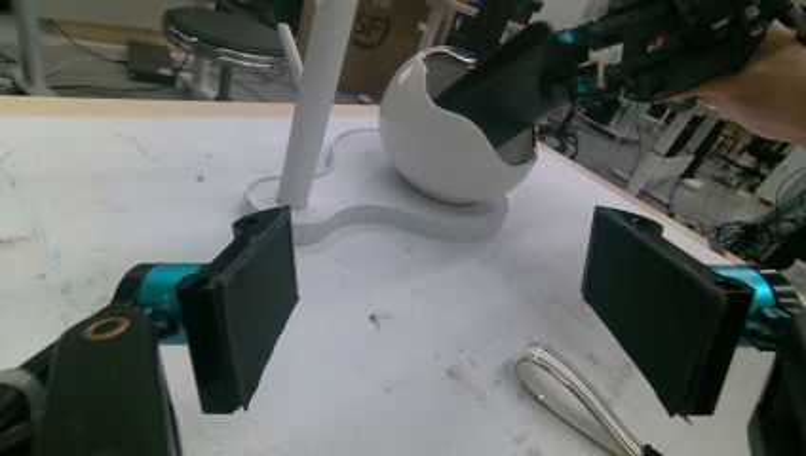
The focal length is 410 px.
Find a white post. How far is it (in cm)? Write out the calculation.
Pixel: (320, 76)
Edge pixels: (296, 97), (331, 106)
Size in the image = √((331 − 296)² + (106 − 97)²) = 36 px
Actual size ≈ 2.0 cm
Distance = focal length × actual size ÷ size in the image = 410 × 2.0 ÷ 36 = 22.8 cm
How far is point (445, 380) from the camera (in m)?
0.209
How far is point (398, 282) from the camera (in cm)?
26.0
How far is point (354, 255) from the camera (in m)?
0.268
